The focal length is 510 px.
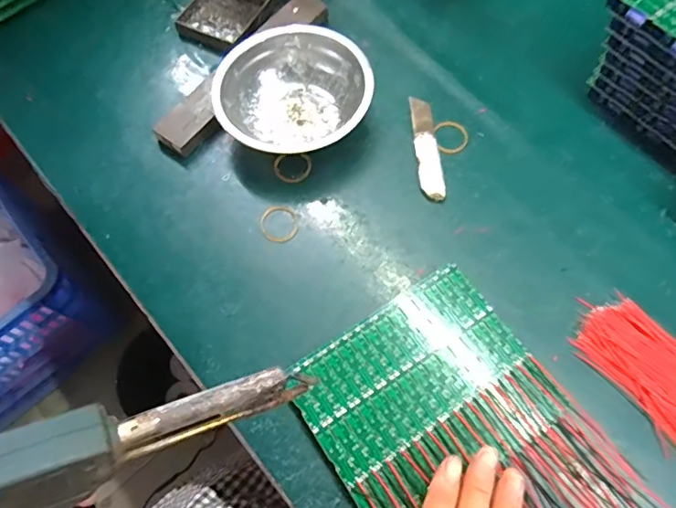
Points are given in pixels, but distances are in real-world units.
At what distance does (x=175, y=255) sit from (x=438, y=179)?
0.217 metres

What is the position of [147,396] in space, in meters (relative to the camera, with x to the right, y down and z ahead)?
(-0.351, 0.264, 0.939)

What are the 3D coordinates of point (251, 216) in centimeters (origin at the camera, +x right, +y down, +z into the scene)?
(-7.0, -3.1, 41.1)

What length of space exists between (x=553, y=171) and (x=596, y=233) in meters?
0.061

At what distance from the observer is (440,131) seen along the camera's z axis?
1.426ft

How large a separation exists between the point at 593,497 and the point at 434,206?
0.225 meters

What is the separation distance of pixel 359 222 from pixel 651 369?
0.229m

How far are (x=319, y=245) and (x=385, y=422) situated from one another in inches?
5.56

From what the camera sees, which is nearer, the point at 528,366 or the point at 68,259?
the point at 528,366

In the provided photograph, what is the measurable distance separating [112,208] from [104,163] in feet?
0.152

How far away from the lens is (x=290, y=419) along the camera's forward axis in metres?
0.345

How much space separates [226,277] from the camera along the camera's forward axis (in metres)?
0.390

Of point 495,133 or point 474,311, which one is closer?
point 474,311

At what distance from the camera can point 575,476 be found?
1.052 feet

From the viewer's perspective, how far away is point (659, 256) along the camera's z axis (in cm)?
38.2

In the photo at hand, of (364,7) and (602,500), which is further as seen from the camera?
(364,7)

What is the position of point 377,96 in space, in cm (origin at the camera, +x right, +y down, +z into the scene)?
(3.5, -13.8, 44.7)

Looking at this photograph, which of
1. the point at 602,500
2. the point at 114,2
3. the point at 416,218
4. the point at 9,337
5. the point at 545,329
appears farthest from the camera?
the point at 9,337

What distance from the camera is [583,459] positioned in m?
0.323

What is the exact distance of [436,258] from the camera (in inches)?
15.30

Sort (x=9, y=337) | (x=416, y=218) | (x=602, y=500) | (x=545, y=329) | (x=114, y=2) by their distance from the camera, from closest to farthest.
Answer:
1. (x=602, y=500)
2. (x=545, y=329)
3. (x=416, y=218)
4. (x=114, y=2)
5. (x=9, y=337)

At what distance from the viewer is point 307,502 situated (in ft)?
1.059

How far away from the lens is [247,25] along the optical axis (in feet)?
1.570
